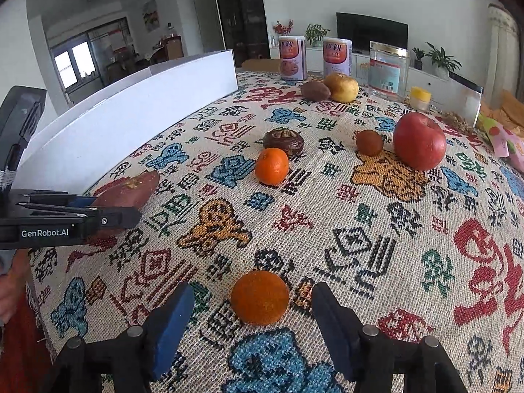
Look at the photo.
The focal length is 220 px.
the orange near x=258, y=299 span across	31 mm
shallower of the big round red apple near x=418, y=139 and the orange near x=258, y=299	the orange
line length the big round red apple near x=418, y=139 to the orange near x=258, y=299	211 mm
